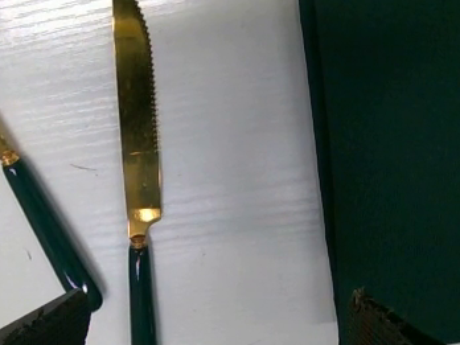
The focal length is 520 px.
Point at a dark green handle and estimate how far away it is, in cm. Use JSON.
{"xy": [52, 234], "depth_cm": 24.1}
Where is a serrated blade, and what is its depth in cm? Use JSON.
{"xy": [134, 57], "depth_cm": 20.9}
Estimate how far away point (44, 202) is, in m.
0.236
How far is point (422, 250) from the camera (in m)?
0.250
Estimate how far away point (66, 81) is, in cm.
21.4
